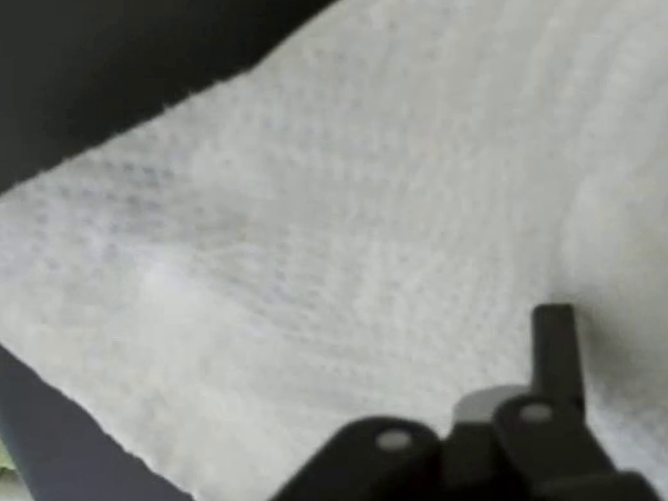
<question>Depth of the surface at (178, 314) from the viewer in cm? No need to be exact. Reply in plain English.</question>
<answer>I'd estimate 18 cm.</answer>
<question>how far away is the surface at (195, 313) from the camera in this shot
(Unit: cm) No need to be exact. Reply in plain English.</question>
<answer>Maybe 18 cm.</answer>
<question>What's the depth of the white paper towel near (386, 149) in this frame in cm? No need to be exact. Reply in plain English.</question>
<answer>About 15 cm.</answer>
<question>Compute the norm of the vector from the surface at (178, 314) to the surface at (123, 54). (Unit: cm) No need to be exact. Reply in plain English.</question>
<answer>About 5 cm, straight-line.</answer>
<question>Between the white paper towel near (386, 149) and the surface at (3, 432), what's the distance in cm? No need to be exact. Reply in plain English.</question>
<answer>About 13 cm.</answer>
<question>Now determine: the surface at (21, 62) or the surface at (3, 432), which is farther from the camera? Reply in plain English.</question>
<answer>The surface at (3, 432) is further.</answer>
<question>Depth to the surface at (123, 54), please. (Unit: cm) No need to be exact. Reply in plain English.</question>
<answer>Depth: 16 cm.</answer>
<question>The surface at (155, 395) or the surface at (573, 277), farther from camera? Reply in plain English.</question>
<answer>Looks like the surface at (155, 395).</answer>
